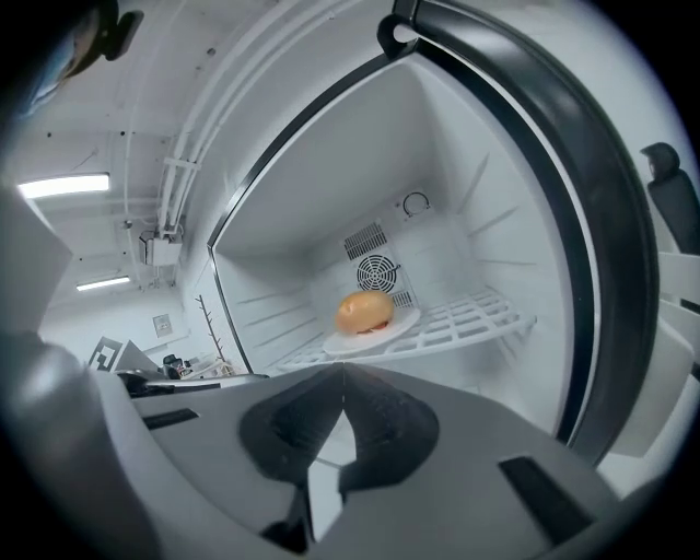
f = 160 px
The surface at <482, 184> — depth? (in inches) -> Roughly 4.1 inches from the viewpoint.
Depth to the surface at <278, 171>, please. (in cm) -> It's roughly 15.7 centimetres from the lens.
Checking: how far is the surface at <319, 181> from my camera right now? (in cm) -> About 19.8 centimetres.
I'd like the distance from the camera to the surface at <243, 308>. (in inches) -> About 10.2 inches from the camera.
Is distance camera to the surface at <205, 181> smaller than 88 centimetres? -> No
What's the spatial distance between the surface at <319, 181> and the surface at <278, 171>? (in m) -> I'd say 0.059 metres.
